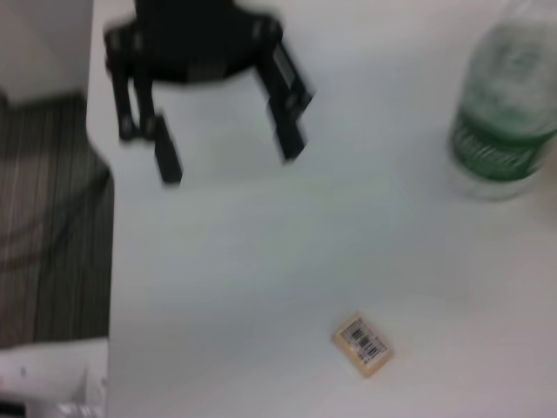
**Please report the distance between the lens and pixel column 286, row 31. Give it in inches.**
Close to 16.8 inches.

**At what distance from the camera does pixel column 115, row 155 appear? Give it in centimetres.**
About 39.5 centimetres from the camera.

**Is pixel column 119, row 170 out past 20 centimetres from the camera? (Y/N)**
Y

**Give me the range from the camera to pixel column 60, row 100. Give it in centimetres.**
It's roughly 141.1 centimetres from the lens.

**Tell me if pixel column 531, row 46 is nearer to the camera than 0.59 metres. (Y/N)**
Y

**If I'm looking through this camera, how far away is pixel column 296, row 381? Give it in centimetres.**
31.1 centimetres.

